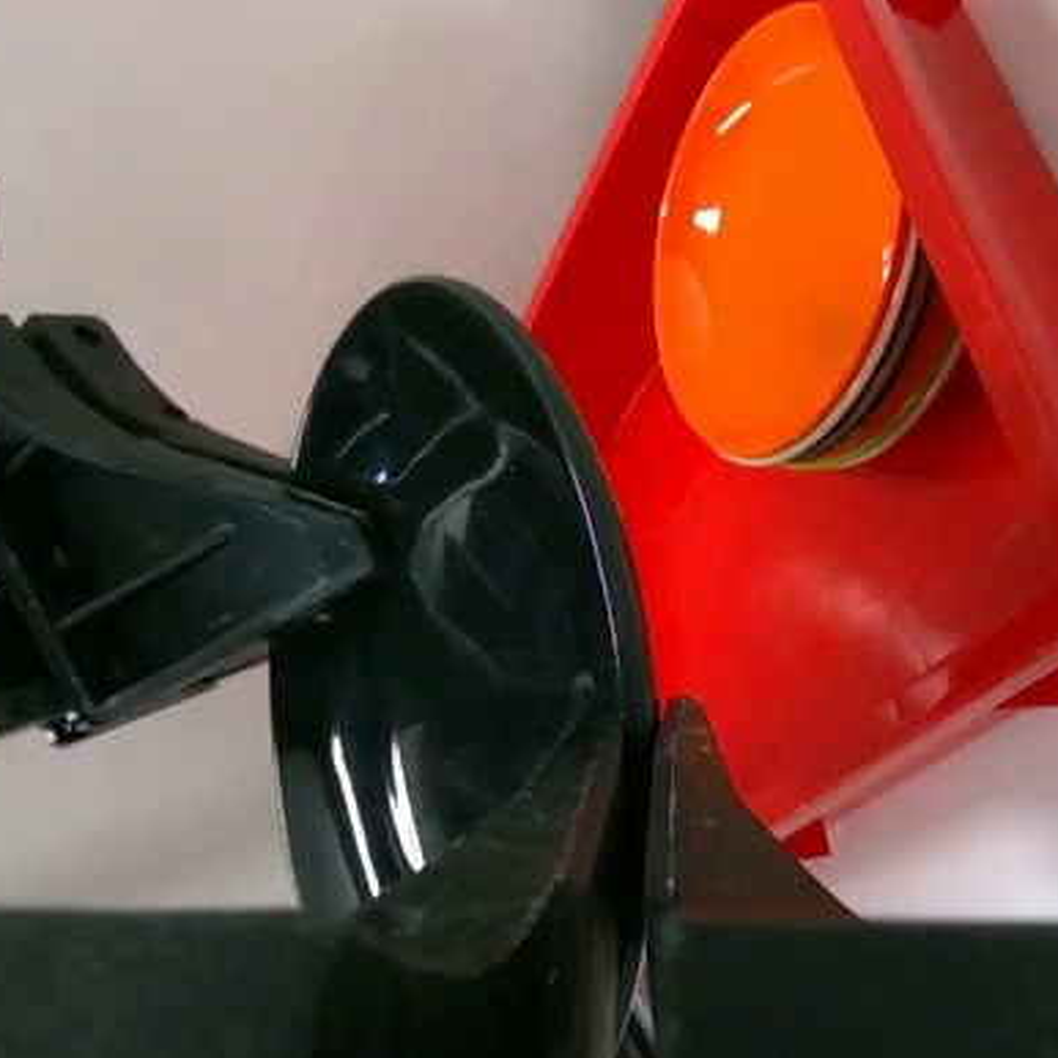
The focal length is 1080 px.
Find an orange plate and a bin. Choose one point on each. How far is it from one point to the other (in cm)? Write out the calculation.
Orange plate: at (774, 237), depth ≈ 37.6 cm
Bin: at (993, 563), depth ≈ 34.8 cm
Gap across the image ≈ 13.4 cm
Depth gap = 37.6 - 34.8 = 2.8 cm
Distance = √(gap across the image² + depth gap²) = √(13.4² + 2.8²) = 13.7 cm
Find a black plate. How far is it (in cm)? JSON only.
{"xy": [448, 620], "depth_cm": 20.0}
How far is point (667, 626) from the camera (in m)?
0.55
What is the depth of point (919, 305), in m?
0.32
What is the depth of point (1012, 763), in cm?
34.5
